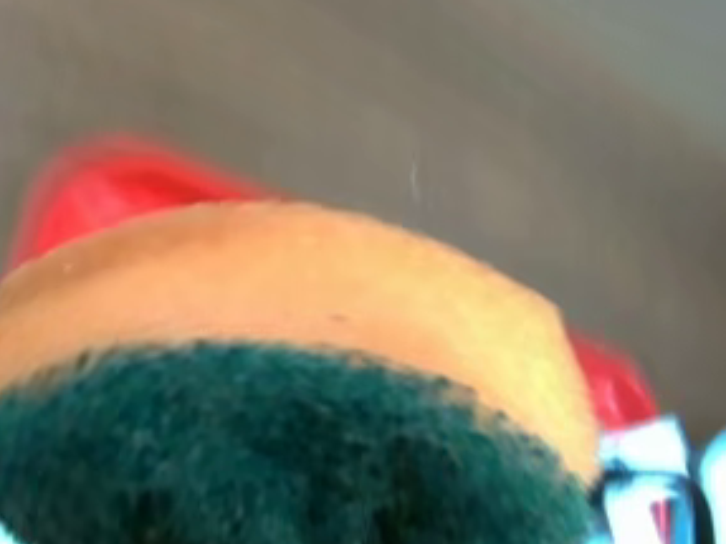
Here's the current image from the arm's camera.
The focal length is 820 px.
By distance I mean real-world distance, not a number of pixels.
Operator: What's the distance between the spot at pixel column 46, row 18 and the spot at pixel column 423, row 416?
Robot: 31.9 centimeters
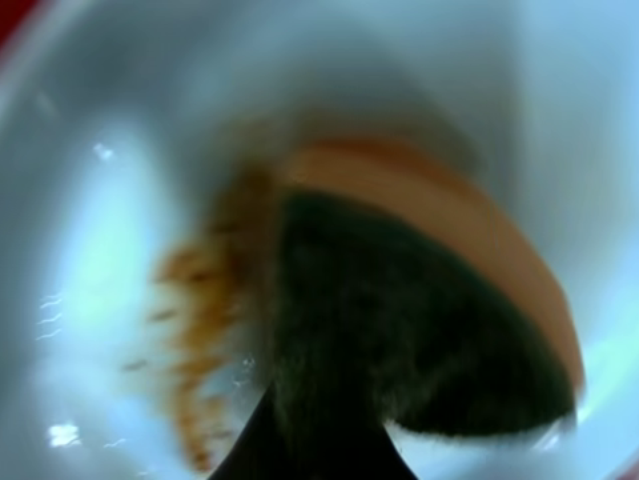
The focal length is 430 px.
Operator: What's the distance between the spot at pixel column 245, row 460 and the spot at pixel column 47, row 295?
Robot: 5.0 centimeters
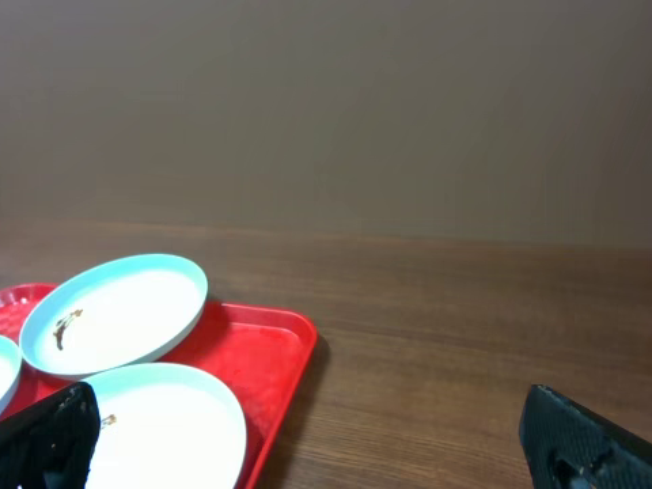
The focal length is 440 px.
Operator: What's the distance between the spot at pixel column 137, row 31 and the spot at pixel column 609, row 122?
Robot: 60.8 centimeters
